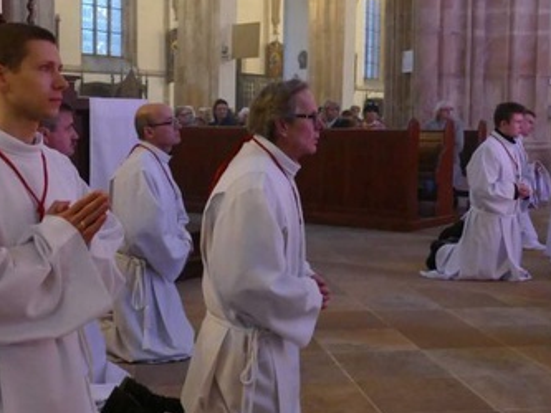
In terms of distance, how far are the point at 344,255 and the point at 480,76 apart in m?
5.20

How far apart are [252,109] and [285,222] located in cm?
46

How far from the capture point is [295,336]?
335cm

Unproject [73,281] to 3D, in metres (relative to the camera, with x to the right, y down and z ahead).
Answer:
(-0.51, 0.19, 2.39)

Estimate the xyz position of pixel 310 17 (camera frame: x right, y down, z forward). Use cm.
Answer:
(93, -507, 2549)

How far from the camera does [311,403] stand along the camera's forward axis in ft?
14.8

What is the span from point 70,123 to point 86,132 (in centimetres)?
211

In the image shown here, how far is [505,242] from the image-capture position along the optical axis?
313 inches

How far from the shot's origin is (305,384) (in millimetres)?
4822

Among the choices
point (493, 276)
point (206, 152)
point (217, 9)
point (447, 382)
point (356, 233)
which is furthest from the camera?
point (217, 9)

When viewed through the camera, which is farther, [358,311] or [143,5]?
[143,5]

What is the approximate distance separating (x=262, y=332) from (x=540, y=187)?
8.20m

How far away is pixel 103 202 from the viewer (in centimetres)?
238

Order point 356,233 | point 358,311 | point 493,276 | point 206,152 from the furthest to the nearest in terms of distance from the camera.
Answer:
1. point 206,152
2. point 356,233
3. point 493,276
4. point 358,311

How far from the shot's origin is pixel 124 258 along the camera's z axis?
5.48m

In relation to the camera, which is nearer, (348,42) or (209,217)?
(209,217)

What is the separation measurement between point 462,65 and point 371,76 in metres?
24.5

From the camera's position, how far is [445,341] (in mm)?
5780

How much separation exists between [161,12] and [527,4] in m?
19.5

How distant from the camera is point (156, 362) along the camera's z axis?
17.4 feet

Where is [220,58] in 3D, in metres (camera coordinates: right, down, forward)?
(-1.34, -3.65, 23.49)

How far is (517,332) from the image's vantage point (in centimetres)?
602
